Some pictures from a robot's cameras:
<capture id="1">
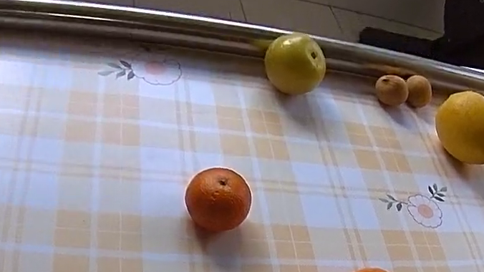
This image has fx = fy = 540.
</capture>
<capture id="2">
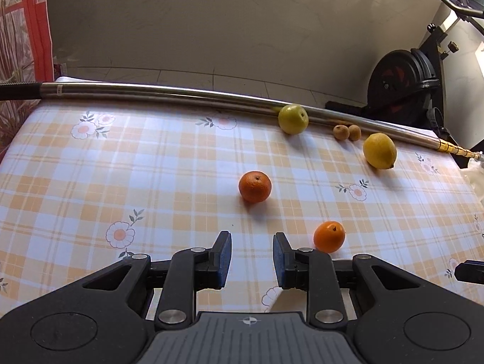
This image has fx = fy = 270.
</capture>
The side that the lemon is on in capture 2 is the right.
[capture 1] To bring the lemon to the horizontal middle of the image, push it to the left.
